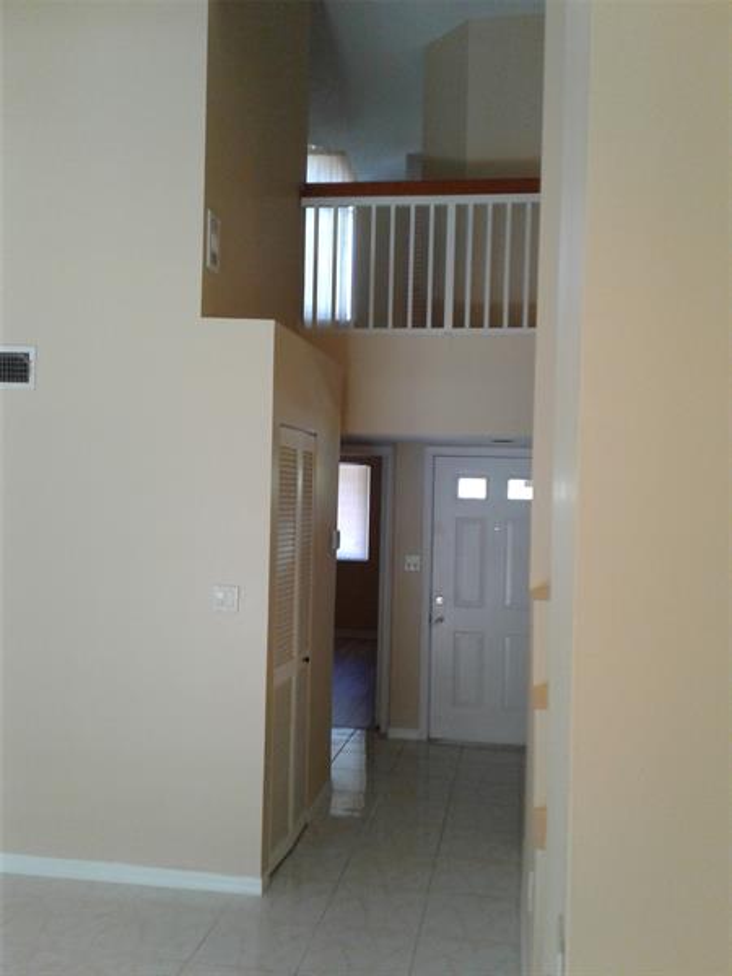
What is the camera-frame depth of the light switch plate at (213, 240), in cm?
425.5
